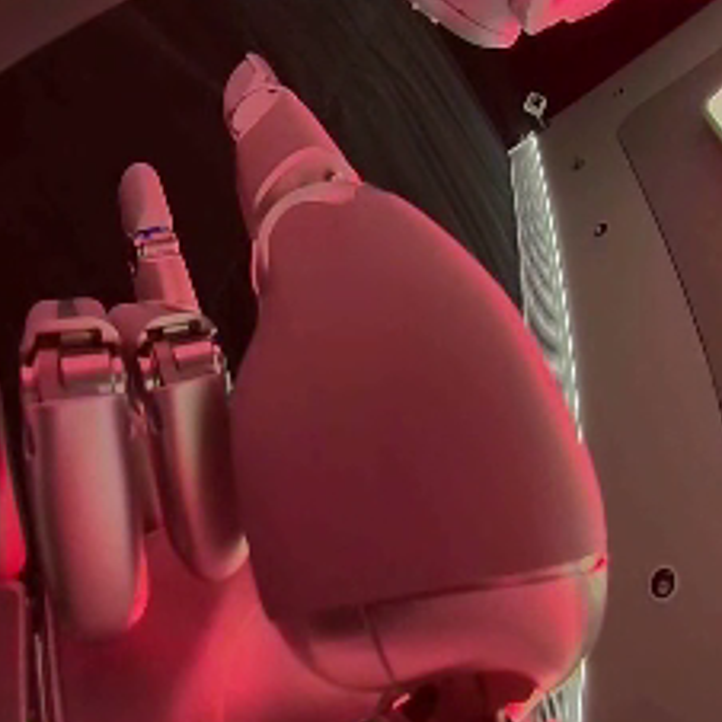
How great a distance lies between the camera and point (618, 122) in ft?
7.511

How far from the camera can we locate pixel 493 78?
256.7cm

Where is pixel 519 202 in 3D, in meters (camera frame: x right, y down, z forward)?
(1.014, -0.748, 2.572)

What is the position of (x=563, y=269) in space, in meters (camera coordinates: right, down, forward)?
(1.016, -0.321, 2.038)

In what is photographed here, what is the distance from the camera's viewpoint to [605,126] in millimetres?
2367

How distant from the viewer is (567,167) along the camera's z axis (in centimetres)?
243.3

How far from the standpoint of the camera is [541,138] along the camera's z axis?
2.763 m

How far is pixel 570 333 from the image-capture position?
1.818 metres

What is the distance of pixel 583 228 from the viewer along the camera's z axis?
6.856 feet

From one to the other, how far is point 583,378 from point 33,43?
1.853m

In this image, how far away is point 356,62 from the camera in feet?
4.944

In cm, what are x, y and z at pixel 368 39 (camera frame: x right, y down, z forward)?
(7.5, -108.7, 163.6)

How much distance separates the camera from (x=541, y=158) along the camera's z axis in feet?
8.759
